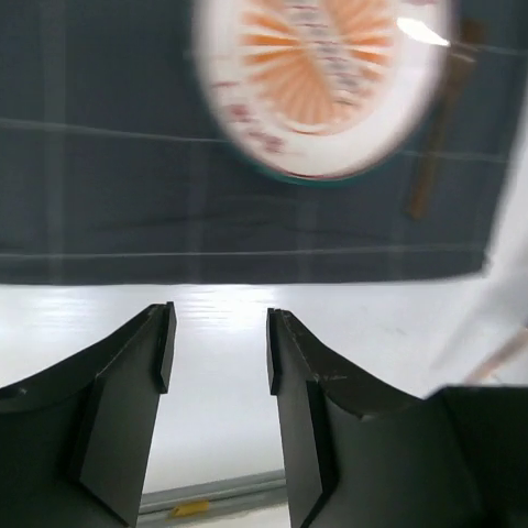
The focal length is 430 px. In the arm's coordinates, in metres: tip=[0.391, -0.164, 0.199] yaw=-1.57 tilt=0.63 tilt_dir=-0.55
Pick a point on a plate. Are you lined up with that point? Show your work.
Plate: pixel (317, 85)
Going straight down, the gripper lands at: (137, 208)
Offset right in the picture ≈ 0.137 m
Offset up in the picture ≈ 0.085 m
Picture right, in the arm's axes = (cos(yaw), sin(yaw)) = (cos(-1.57), sin(-1.57)) = (0.001, -1.000)
Picture up, in the arm's axes = (-sin(yaw), cos(yaw)) = (1.000, 0.001)
Move = offset right · picture right + offset up · picture up = 0.137 · (0.001, -1.000) + 0.085 · (1.000, 0.001) = (0.085, -0.137) m
Target = tip + move = (0.391, -0.164) + (0.085, -0.137) = (0.476, -0.301) m
Length of the move = √(0.085² + (-0.137)²) = 0.161 m
Lined up (within 0.02 m)? 0.161 ≥ 0.02, so no
